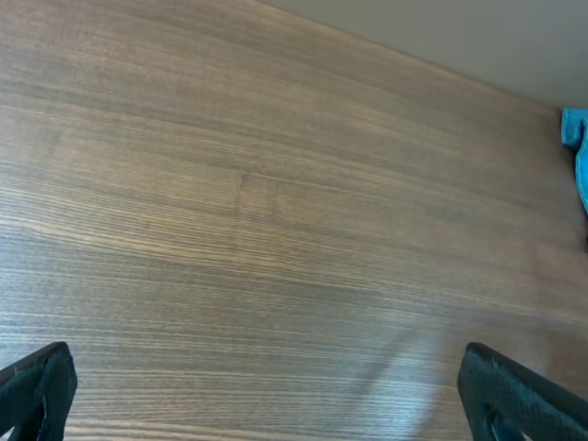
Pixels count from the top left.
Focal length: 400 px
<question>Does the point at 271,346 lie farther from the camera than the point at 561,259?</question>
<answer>no</answer>
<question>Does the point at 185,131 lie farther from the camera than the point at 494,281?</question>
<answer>no</answer>
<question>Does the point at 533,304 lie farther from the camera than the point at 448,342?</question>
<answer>yes</answer>
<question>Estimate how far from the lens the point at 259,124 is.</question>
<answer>41.9 cm</answer>
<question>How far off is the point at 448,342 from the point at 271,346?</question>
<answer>18.2 cm</answer>
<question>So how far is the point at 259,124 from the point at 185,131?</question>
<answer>8.1 cm</answer>
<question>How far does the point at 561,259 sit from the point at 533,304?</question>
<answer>10.1 cm</answer>
